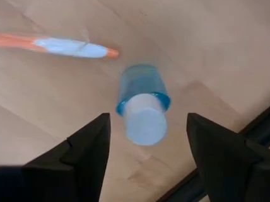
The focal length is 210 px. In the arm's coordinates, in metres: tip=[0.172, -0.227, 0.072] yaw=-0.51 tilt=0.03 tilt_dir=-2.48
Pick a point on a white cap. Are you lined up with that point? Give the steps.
White cap: pixel (143, 104)
Spot straight below the gripper: (151, 121)
Offset right in the image ≈ -0.004 m
Offset up in the image ≈ 0.008 m
Image right, in the arm's axes = (cos(yaw), sin(yaw)) = (cos(-0.51), sin(-0.51)) = (0.873, -0.488)
Image up, in the arm's axes = (-sin(yaw), cos(yaw)) = (0.488, 0.873)
Move = offset right × image right + offset up × image up = -0.004 × (0.873, -0.488) + 0.008 × (0.488, 0.873) = (0.000, 0.009) m
Target = tip + move = (0.172, -0.227) + (0.000, 0.009) = (0.172, -0.218) m
Distance to move = √(0.000² + 0.009²) = 0.009 m
Lined up (within 0.02 m)? 0.009 < 0.02, so yes
